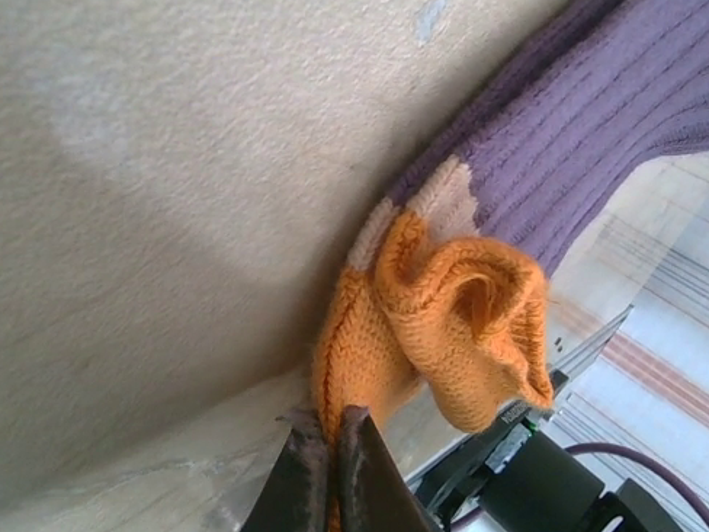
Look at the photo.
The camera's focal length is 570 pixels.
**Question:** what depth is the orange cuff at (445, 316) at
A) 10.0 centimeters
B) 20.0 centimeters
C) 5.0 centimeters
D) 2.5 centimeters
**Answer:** A) 10.0 centimeters

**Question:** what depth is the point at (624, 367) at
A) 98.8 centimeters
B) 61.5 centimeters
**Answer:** B) 61.5 centimeters

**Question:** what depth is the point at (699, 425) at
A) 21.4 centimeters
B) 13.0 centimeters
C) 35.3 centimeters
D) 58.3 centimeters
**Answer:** D) 58.3 centimeters

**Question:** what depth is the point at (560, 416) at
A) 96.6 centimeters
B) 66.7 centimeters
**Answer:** B) 66.7 centimeters

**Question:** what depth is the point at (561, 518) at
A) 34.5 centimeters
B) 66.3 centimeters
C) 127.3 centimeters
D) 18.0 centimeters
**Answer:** A) 34.5 centimeters

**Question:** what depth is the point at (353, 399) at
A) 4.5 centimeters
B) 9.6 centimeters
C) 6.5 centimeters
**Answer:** B) 9.6 centimeters

